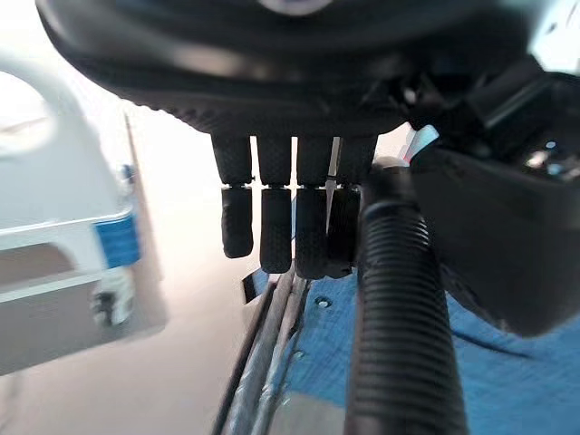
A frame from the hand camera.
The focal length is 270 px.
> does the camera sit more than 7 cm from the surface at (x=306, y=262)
Yes
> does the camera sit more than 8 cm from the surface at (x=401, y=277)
No
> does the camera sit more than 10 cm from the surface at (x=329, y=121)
No
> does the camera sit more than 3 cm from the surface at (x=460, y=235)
Yes
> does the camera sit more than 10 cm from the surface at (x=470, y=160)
No
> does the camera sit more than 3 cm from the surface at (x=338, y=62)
Yes
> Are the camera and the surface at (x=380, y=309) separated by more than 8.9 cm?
No
